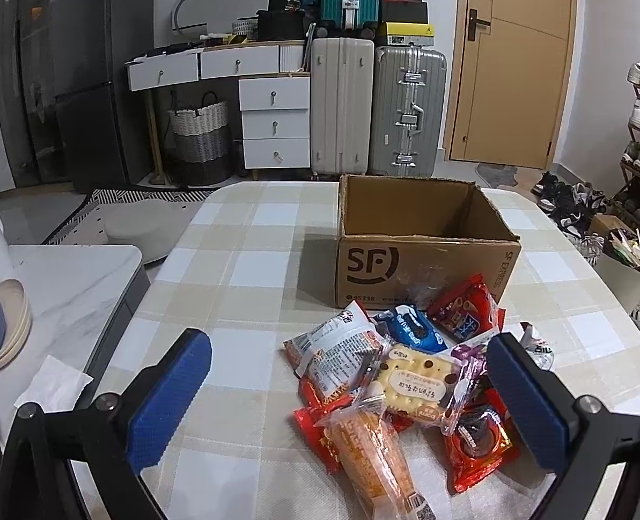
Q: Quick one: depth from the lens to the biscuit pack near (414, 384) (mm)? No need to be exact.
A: roughly 275 millimetres
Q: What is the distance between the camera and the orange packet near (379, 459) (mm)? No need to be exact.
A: roughly 220 millimetres
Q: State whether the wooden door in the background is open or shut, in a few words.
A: It is shut
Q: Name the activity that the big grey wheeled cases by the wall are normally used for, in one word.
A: Travel
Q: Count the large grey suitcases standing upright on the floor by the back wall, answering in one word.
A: Two
